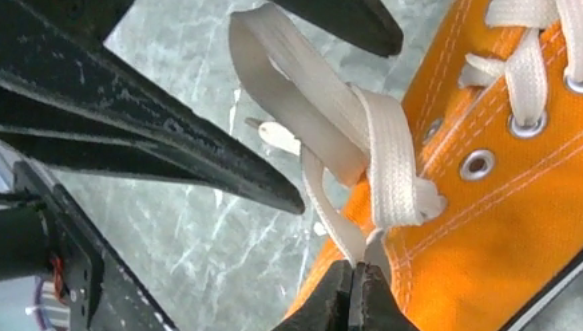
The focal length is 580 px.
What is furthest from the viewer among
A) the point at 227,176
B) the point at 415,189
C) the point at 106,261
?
the point at 106,261

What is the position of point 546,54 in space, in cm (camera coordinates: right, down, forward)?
(5.8, -2.6, 12.7)

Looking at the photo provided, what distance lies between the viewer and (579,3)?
0.120 metres

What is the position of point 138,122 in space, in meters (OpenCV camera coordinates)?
(-0.033, -0.009, 0.134)

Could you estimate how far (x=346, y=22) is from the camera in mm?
170

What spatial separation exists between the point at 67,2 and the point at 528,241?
0.454ft

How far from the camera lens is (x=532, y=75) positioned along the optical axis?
0.127 meters

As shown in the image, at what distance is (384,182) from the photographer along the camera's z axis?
0.127m

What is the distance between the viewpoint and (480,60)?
0.137 metres

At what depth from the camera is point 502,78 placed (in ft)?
0.426

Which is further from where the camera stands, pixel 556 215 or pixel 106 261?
pixel 106 261

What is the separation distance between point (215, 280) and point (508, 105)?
0.830 feet

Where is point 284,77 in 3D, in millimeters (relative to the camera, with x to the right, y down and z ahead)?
(-1, -23, 157)

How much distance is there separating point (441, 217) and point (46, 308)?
1.765ft

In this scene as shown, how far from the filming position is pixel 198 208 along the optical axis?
361mm

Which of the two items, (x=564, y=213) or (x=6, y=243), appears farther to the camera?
(x=6, y=243)

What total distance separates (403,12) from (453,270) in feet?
0.365

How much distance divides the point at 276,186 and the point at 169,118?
0.031 metres

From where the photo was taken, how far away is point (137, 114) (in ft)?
0.435

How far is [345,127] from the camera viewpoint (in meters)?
0.149

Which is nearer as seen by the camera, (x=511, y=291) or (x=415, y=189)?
(x=415, y=189)

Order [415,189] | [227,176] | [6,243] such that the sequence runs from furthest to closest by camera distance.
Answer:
[6,243] → [227,176] → [415,189]

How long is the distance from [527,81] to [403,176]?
1.44 inches
